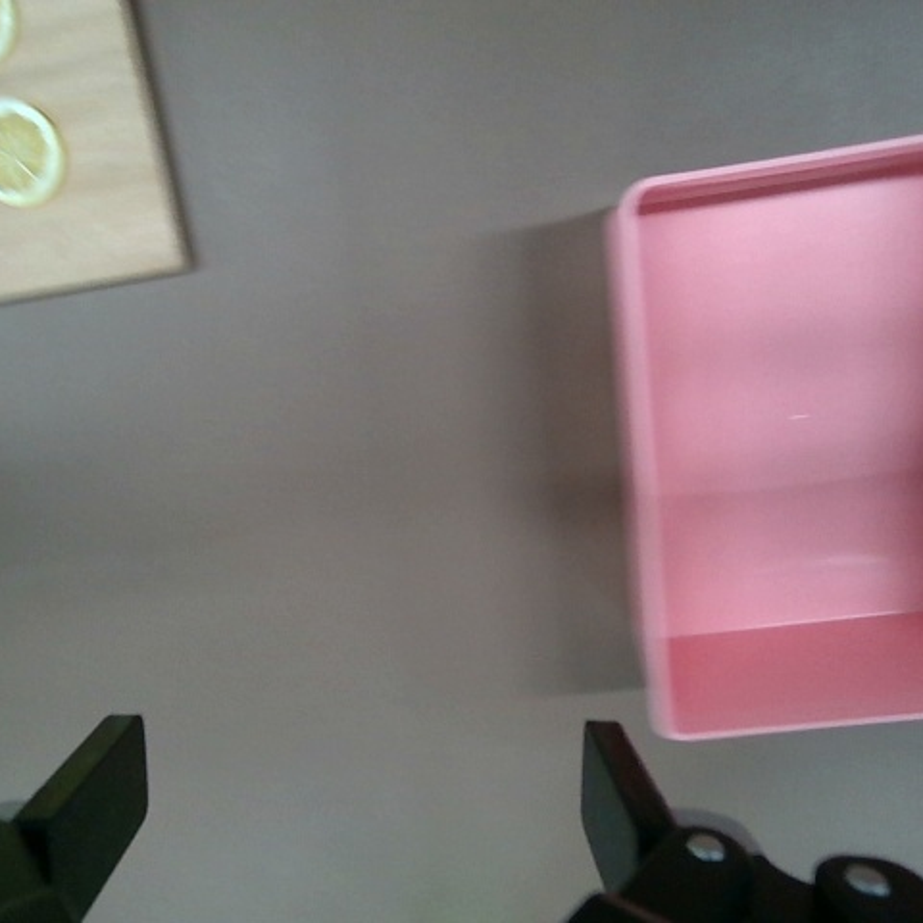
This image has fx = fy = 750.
wrist-cam TCP alignment to the pink rectangular plastic bin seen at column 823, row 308: 27 cm to the right, 12 cm up
jaw tips to the pink rectangular plastic bin forward along the approach axis: 31 cm
